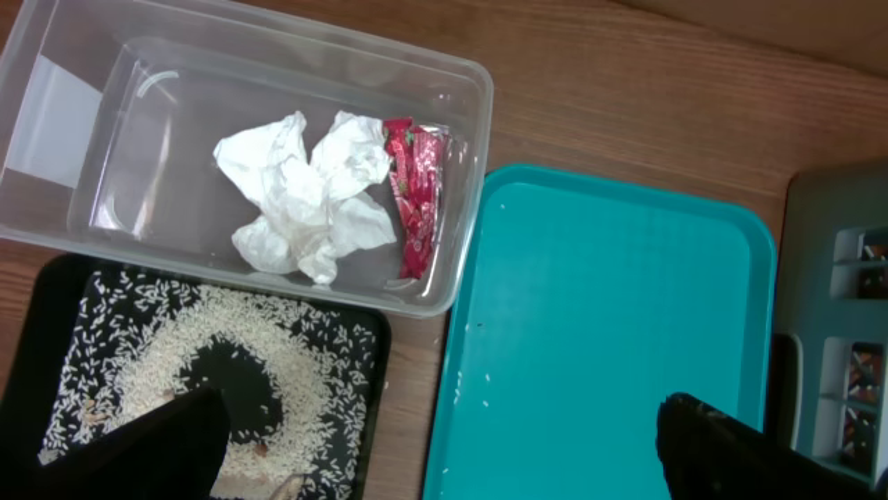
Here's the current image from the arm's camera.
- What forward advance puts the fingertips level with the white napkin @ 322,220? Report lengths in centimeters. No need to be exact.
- 26 centimeters.
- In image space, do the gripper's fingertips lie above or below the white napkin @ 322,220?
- Below.
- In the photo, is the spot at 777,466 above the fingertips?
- No.
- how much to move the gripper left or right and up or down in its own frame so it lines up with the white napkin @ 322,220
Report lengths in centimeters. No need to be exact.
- Left by 10 centimeters and down by 6 centimeters.
